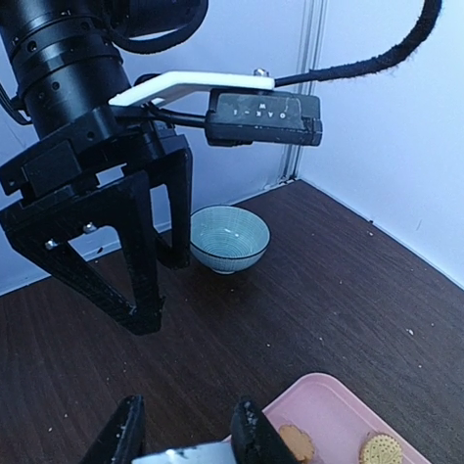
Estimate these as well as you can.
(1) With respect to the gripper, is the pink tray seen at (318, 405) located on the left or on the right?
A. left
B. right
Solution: B
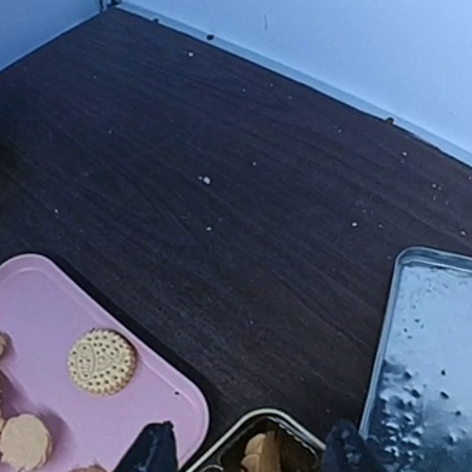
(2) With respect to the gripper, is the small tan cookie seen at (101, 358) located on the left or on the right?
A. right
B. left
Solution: B
